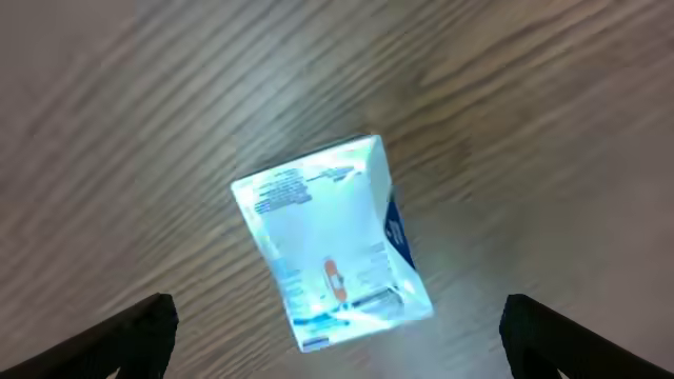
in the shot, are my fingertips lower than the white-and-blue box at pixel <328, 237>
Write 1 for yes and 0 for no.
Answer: 1
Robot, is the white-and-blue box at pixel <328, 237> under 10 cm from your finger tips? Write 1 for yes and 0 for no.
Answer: 1
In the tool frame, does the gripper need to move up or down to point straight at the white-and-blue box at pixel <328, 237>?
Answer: down
